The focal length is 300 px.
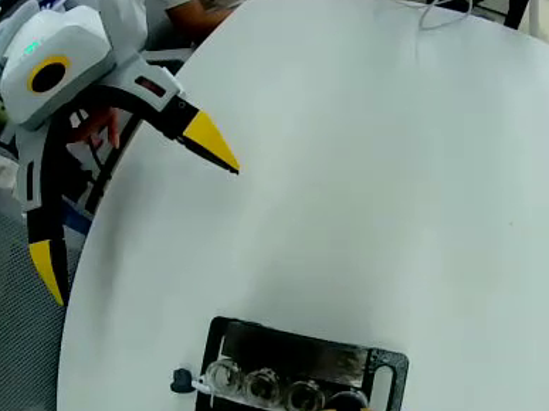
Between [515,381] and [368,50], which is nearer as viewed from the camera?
[515,381]

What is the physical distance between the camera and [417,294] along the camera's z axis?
0.590 ft

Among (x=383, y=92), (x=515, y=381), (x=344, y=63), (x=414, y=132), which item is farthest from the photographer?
(x=344, y=63)

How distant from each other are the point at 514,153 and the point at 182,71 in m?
0.410

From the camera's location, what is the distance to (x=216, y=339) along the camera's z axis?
195mm

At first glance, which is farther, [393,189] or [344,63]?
[344,63]

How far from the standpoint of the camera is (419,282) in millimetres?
183

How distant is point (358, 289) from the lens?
192mm

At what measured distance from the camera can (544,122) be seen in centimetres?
22.6

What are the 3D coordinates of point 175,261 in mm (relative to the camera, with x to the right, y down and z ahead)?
(-84, 42, 237)

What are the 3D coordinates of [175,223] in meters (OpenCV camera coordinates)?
(-0.088, 0.012, 0.255)

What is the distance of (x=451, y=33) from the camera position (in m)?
0.325

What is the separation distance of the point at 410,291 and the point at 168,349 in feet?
0.615

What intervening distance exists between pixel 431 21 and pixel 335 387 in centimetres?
47.5

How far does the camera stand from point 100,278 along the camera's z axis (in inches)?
9.94

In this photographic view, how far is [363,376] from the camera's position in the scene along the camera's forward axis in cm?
12.8

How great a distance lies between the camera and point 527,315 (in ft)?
0.490

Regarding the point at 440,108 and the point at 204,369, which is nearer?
the point at 204,369

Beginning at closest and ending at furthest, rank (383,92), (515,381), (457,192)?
(515,381)
(457,192)
(383,92)

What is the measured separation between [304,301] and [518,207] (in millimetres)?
194

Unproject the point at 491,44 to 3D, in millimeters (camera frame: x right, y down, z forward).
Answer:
(283, -257, 306)

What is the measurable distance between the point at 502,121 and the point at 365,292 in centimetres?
23.2

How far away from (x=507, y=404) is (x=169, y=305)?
0.877 ft
